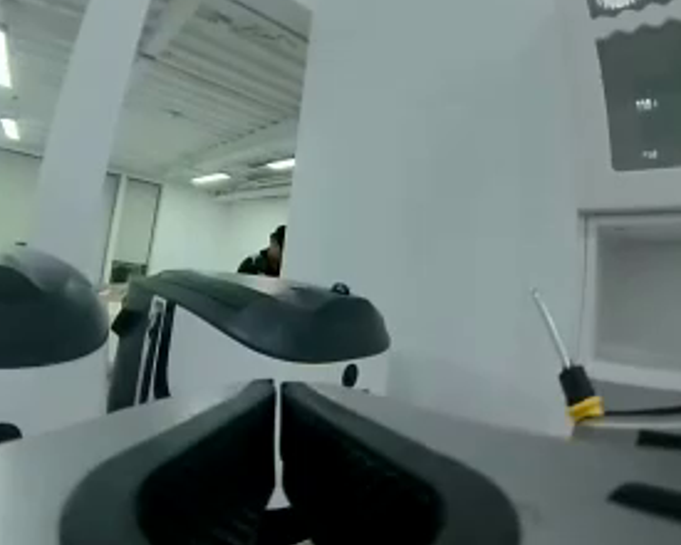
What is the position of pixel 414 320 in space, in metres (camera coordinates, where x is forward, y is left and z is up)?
(1.161, -0.224, -0.148)

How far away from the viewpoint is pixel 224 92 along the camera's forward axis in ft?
10.26

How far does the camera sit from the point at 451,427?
9.1 centimetres

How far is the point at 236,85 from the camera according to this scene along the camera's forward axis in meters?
2.98

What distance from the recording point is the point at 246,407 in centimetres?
9.9

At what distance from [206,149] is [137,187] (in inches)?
49.30

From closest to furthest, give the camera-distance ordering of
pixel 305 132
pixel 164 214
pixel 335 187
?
1. pixel 335 187
2. pixel 305 132
3. pixel 164 214

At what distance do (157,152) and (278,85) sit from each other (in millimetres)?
2793

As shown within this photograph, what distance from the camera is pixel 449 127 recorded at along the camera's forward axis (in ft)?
3.61

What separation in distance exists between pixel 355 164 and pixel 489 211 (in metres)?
0.56

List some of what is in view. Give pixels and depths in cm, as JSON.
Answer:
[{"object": "screwdriver", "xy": [573, 375], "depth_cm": 20.1}]

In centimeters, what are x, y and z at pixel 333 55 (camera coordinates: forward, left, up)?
(151.5, 0.9, 97.3)

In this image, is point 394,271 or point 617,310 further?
point 394,271

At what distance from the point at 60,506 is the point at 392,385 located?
1.20 metres

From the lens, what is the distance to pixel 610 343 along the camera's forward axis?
76.0 centimetres

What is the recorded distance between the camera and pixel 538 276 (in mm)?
905

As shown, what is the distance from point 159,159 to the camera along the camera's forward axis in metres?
4.87
